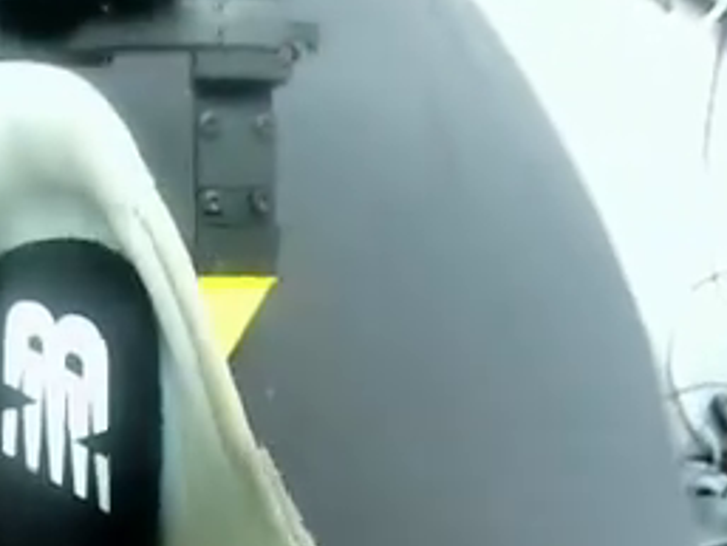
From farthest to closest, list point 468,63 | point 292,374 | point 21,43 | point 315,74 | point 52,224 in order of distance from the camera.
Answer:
point 468,63 → point 315,74 → point 292,374 → point 52,224 → point 21,43

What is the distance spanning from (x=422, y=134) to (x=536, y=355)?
0.121m

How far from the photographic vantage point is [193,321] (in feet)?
0.384

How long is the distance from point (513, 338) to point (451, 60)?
186 mm

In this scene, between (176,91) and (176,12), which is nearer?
(176,12)

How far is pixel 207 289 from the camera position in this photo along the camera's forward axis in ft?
0.494

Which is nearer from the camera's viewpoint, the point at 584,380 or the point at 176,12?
the point at 176,12

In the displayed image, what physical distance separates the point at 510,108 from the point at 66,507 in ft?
1.044

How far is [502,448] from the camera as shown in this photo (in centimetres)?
22.3

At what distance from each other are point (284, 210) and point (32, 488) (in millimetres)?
153

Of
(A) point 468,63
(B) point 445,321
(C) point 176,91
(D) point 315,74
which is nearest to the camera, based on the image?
(B) point 445,321

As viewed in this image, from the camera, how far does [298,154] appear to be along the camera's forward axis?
268mm

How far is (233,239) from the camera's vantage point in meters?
0.152

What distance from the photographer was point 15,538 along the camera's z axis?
12.0cm

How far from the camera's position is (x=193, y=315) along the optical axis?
0.117 m

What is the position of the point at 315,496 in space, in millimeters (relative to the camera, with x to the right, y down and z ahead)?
(-14, 74, 189)

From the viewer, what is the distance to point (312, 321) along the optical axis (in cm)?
22.3

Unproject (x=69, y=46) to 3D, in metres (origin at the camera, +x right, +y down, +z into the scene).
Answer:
(-0.063, -0.059, 0.125)

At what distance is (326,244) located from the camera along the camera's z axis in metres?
0.245

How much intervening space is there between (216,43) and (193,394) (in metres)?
0.083

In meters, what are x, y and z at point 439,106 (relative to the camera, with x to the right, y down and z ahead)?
(0.047, -0.093, 0.323)

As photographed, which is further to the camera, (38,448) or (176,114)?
(176,114)

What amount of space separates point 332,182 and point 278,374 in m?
0.097
